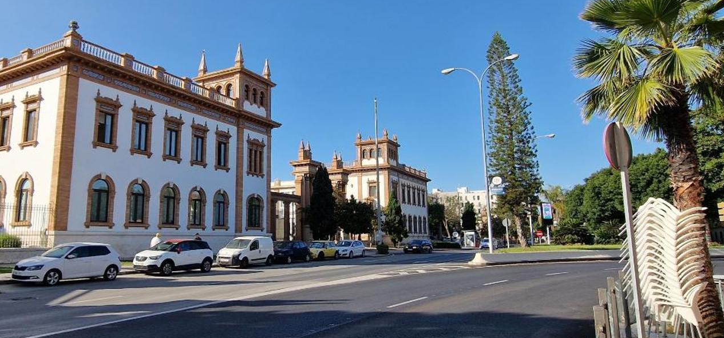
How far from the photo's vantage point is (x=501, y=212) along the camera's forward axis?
5617 centimetres

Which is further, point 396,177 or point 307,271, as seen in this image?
point 396,177

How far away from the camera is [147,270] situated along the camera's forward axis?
21.4 m

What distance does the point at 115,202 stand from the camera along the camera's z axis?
27.9m

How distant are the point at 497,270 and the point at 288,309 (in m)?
15.2

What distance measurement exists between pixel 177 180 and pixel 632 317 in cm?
2810

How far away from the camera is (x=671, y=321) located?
8.56 metres

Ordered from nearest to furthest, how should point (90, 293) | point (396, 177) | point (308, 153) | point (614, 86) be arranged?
point (614, 86), point (90, 293), point (308, 153), point (396, 177)

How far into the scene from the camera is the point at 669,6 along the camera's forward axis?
28.4 ft

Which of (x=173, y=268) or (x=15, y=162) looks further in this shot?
(x=15, y=162)

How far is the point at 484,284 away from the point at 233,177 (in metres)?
24.8

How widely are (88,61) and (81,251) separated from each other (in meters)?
13.4

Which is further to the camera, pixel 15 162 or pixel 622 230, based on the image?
pixel 15 162

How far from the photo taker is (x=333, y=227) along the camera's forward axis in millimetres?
52336

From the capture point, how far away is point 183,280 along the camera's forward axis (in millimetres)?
18811

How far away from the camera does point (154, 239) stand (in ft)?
90.2

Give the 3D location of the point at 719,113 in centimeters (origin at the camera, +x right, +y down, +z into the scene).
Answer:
(590, -96, 974)

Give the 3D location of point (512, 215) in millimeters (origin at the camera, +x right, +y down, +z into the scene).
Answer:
(15429, 4861, 58364)

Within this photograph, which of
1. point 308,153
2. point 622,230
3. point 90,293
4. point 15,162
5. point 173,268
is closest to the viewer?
point 622,230

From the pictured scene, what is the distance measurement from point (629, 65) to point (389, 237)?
5859 centimetres

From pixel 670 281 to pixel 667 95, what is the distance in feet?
8.79

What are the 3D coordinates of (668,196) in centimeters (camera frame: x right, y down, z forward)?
(2619, 227, 5001)

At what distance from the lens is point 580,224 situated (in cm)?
6122
